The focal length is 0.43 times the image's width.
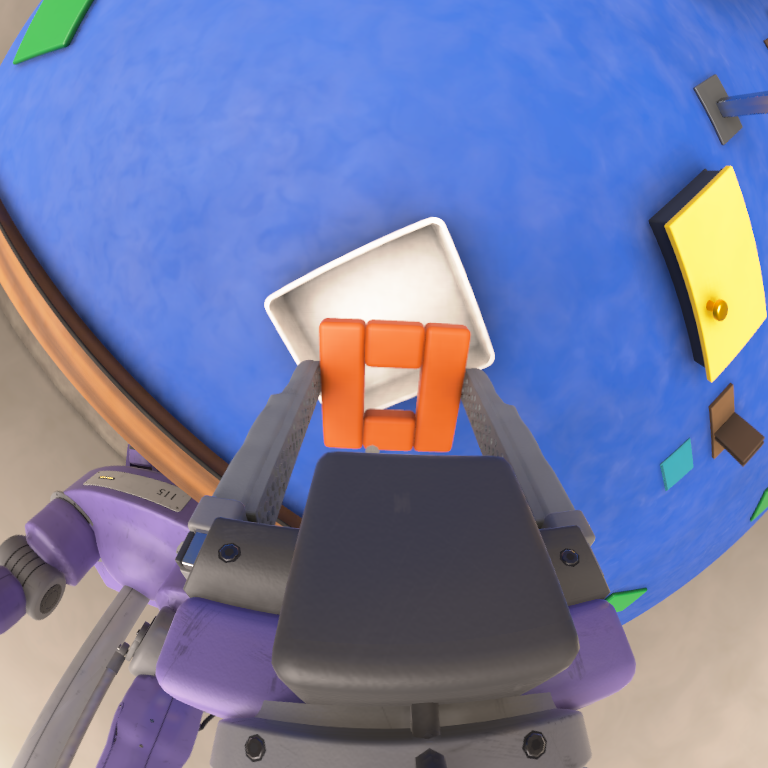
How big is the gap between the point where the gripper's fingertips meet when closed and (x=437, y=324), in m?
0.04

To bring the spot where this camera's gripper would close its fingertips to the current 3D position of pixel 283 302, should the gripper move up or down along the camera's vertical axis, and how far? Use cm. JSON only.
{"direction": "up", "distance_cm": 5.8}

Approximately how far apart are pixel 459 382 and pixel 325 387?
2.62 inches

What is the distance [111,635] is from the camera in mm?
269

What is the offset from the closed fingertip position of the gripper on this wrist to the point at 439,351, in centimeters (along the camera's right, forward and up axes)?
(2.2, -1.5, 1.3)

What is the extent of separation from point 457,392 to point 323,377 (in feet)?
0.22

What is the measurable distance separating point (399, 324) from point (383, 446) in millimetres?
68

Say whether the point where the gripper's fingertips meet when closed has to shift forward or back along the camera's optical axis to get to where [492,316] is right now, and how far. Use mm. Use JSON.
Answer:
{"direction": "forward", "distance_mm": 82}

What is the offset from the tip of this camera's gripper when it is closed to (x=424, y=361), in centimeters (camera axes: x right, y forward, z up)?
(1.5, -1.1, 0.8)

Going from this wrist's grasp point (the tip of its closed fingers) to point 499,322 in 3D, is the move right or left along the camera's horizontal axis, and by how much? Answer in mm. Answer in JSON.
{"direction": "right", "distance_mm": 89}

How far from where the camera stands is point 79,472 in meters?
1.05

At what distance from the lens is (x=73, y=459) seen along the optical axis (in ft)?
3.44

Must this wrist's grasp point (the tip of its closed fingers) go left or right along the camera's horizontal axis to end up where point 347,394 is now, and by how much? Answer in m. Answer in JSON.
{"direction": "left", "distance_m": 0.022}

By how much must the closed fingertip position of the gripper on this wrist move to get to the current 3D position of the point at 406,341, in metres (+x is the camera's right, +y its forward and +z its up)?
(0.006, -0.017, 0.017)

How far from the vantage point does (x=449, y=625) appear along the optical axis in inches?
1.01

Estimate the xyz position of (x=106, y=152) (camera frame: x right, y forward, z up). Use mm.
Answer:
(-257, 174, 214)

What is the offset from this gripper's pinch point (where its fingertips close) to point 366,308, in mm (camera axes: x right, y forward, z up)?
(-17, 77, 54)

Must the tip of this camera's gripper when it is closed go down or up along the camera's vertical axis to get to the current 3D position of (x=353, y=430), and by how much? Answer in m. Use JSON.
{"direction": "down", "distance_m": 0.027}

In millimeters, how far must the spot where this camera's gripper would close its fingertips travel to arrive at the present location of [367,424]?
27

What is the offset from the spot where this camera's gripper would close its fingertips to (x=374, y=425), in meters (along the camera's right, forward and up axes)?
(-0.009, 0.004, -0.024)
